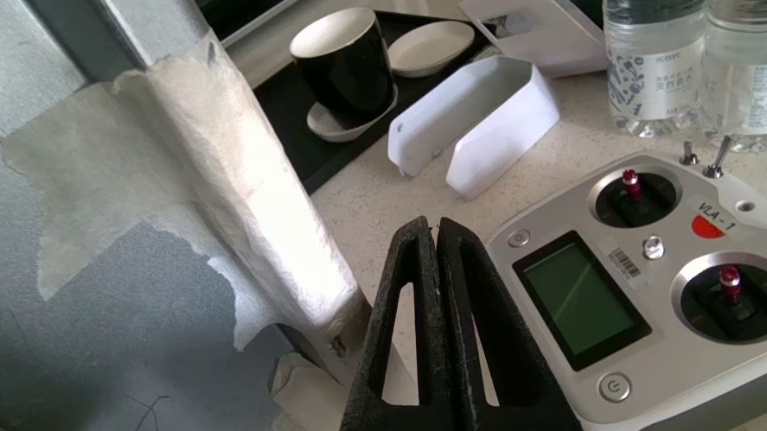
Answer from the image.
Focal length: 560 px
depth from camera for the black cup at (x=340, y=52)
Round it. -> 53 cm
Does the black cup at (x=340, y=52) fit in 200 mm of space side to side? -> yes
